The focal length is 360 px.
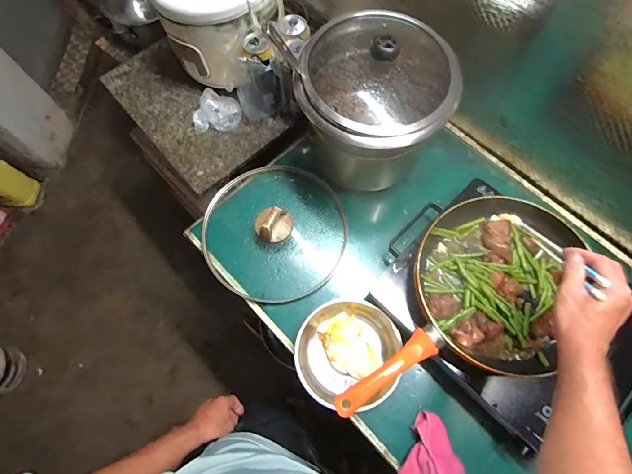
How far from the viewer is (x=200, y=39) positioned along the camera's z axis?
73.1 centimetres

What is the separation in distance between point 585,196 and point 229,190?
71.0 cm

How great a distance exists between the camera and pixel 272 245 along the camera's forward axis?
2.223 feet

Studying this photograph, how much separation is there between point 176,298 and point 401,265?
1200 mm

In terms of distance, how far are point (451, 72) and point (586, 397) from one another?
462 mm

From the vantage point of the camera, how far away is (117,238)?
63.24 inches

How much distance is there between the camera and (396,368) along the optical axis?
503 mm

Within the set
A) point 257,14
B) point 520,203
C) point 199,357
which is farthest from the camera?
point 199,357

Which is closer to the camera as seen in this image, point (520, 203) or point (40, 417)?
point (520, 203)

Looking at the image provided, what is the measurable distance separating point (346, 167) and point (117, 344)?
52.12 inches

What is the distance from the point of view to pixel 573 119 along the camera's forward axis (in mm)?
630

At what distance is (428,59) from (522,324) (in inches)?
17.15

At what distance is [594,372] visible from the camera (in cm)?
37.1

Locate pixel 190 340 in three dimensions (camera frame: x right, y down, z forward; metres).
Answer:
(-0.516, 0.425, 1.479)

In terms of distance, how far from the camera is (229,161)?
0.816 meters

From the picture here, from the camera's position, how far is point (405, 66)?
0.538 m

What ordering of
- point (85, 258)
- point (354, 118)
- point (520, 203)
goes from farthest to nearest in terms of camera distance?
point (85, 258) → point (520, 203) → point (354, 118)

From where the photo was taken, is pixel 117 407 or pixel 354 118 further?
pixel 117 407

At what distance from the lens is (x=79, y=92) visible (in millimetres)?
1853

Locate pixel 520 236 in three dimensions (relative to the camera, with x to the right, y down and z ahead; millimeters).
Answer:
(354, -1, 624)

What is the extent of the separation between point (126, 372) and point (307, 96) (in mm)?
1429

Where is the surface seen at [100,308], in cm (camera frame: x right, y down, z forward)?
(-93.6, 31.0, 156.5)
